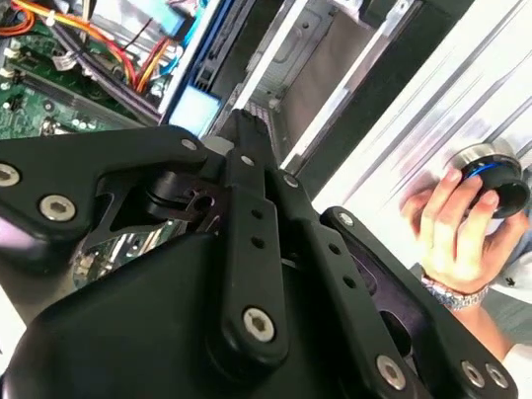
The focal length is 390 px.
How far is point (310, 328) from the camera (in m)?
0.079
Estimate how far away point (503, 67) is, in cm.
35.9
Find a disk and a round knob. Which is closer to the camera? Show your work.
Disk: pixel (213, 35), depth ≈ 21.0 cm
Round knob: pixel (494, 178), depth ≈ 37.0 cm
Compare the depths: 21.0 < 37.0
Closer to the camera: disk
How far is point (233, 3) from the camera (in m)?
0.201
